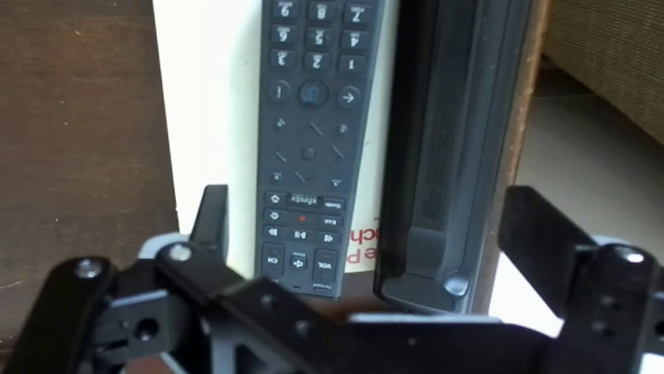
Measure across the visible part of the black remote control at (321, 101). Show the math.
Real size ≈ 4.3 cm
Opposite edges: (260, 93), (367, 107)
Size in the image = sqrt((367 - 260)^2 + (107 - 93)^2) = 108 px
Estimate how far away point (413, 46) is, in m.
0.20
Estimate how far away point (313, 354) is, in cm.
7.7
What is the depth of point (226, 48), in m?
0.22
